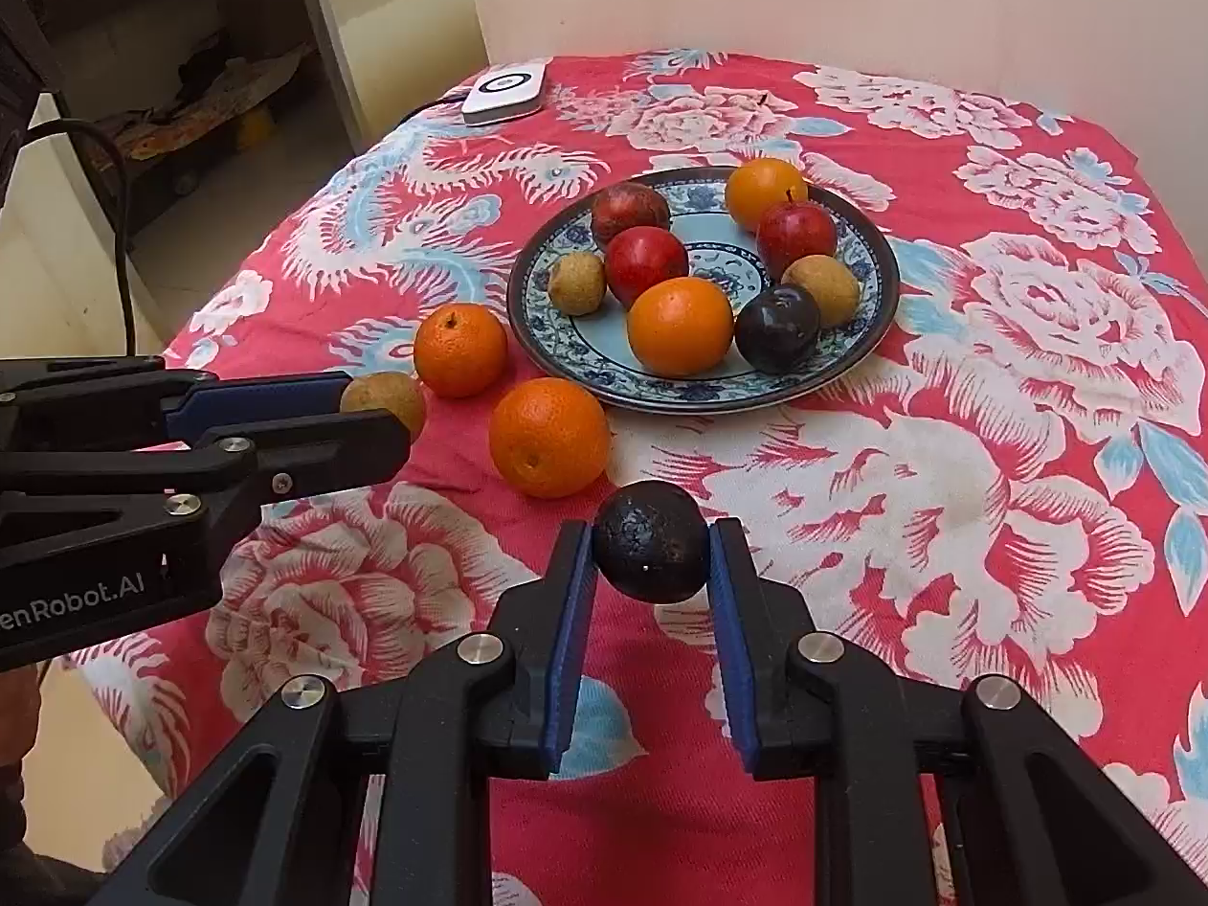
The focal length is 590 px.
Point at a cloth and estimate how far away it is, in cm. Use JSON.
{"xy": [1048, 486], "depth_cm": 15.2}
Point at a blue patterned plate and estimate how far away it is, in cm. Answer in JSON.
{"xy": [581, 349], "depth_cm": 20.9}
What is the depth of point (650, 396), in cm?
18.3
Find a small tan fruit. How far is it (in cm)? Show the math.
Pixel: (825, 279)
Opposite edges: (800, 258), (851, 315)
Apparent size = sqrt((851 - 800)^2 + (315 - 258)^2) = 76 px
Real size ≈ 2.6 cm
Distance from the camera = focal length * real size / apparent size = 590 * 2.6 / 76 = 20.2 cm
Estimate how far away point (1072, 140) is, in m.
0.323
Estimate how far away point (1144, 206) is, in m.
0.261
